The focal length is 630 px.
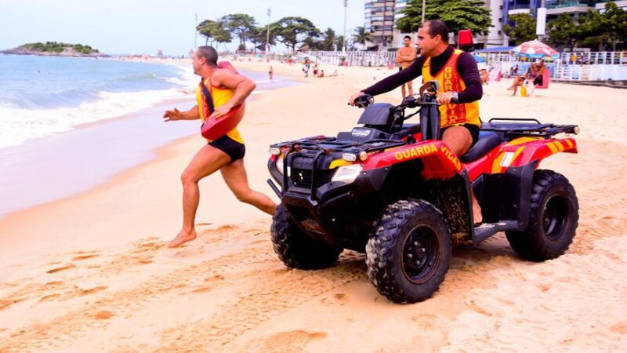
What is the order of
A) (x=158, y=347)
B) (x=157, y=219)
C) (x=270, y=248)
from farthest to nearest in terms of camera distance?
1. (x=157, y=219)
2. (x=270, y=248)
3. (x=158, y=347)

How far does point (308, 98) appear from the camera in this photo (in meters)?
23.6

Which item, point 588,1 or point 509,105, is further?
point 588,1

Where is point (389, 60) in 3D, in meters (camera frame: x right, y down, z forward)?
(7.92, -12.20, 65.94)

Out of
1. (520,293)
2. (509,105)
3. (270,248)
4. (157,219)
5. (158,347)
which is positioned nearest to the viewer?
(158,347)

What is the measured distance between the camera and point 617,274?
444 cm

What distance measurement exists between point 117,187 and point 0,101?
1664cm

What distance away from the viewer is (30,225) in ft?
22.2

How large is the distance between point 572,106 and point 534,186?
1274 cm

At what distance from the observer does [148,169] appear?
997 cm

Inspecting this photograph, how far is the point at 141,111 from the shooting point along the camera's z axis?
20.8 metres

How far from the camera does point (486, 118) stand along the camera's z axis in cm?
1498

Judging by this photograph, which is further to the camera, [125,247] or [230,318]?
[125,247]

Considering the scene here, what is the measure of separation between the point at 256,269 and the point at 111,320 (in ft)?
4.15

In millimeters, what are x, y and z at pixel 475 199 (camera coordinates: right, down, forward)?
(1242, 177, 4828)

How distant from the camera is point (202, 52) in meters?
5.55

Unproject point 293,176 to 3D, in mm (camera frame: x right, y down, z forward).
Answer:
(-133, -3, 4176)

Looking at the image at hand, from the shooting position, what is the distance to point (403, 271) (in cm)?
390

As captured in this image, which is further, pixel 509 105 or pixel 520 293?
pixel 509 105

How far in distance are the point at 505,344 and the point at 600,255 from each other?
6.69 feet

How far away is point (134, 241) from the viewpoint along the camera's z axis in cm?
599

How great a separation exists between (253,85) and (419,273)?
2.24m

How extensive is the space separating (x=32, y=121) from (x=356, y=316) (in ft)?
49.8
